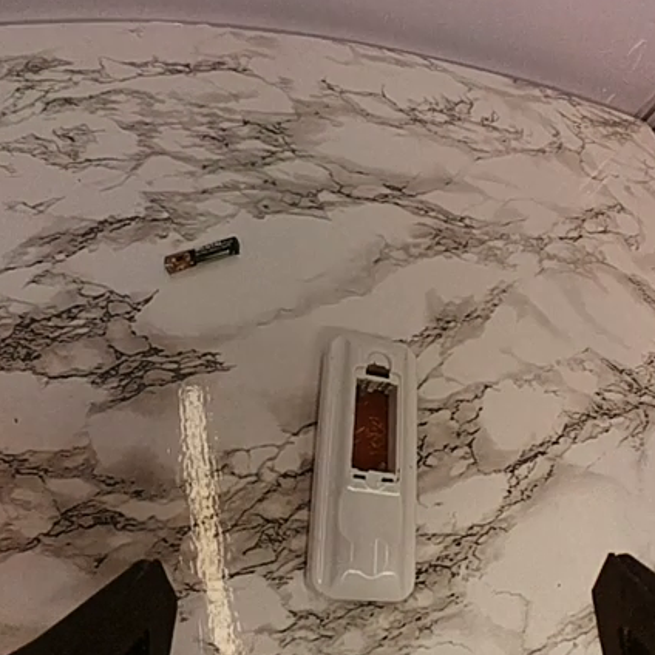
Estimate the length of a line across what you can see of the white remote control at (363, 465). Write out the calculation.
True size ≈ 4.9 cm
Edges: (314, 463), (415, 468)
Size in the image = √((415 − 314)² + (468 − 463)²) = 101 px
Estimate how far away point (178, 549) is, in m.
0.204
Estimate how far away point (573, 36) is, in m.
0.511
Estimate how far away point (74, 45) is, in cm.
32.8
